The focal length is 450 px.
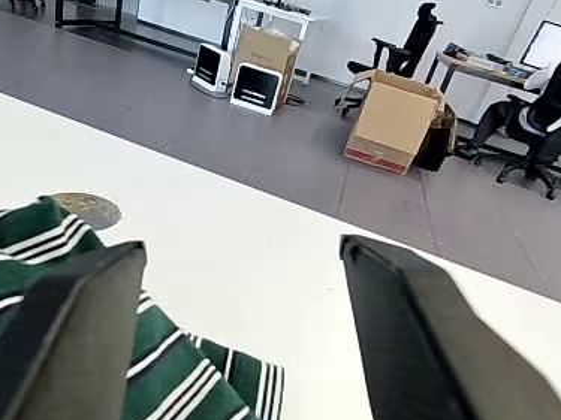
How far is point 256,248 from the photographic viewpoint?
35.1 centimetres

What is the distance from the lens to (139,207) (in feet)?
1.163

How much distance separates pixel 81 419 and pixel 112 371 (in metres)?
0.014

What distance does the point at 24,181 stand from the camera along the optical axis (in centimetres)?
34.1

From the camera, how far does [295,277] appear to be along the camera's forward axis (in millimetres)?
337

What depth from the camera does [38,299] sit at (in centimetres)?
7.0

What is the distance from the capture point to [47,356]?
0.061 m

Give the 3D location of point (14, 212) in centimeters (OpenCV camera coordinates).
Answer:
(-9.9, 0.1, 16.5)

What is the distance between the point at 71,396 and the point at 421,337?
0.052 m

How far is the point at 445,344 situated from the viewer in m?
0.064

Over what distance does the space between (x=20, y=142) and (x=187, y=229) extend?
17.7cm

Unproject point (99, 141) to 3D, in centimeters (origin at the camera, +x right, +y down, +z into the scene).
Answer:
(-17.6, -6.7, 43.2)

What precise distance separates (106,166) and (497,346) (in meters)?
0.382

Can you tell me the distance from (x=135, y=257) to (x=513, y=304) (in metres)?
0.390

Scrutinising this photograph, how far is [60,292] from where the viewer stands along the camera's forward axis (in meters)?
0.071

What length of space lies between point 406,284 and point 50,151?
39.1cm

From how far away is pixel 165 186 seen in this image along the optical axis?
39.1cm

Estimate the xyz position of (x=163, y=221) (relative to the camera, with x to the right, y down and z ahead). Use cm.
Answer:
(-9.0, 0.9, 34.7)
